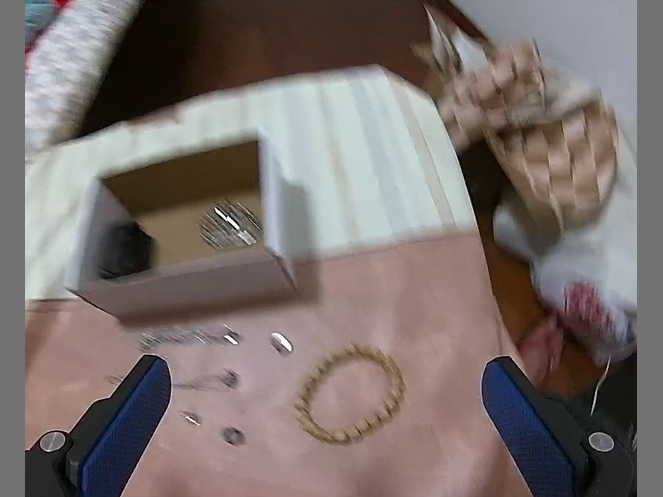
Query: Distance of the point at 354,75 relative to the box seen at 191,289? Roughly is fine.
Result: approx. 32 centimetres
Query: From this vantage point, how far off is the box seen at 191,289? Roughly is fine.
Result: approx. 29 centimetres
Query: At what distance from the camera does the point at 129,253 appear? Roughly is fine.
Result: approx. 31 centimetres
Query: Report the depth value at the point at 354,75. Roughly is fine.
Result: approx. 44 centimetres
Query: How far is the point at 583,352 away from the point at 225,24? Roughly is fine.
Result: approx. 172 centimetres
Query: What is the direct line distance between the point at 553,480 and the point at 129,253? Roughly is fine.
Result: approx. 34 centimetres
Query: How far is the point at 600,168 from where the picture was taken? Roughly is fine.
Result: approx. 57 centimetres
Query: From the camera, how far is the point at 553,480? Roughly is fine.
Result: approx. 6 centimetres
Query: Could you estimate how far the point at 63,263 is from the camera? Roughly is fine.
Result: approx. 34 centimetres
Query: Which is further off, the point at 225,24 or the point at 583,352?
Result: the point at 225,24
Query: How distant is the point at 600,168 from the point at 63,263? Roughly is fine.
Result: approx. 83 centimetres
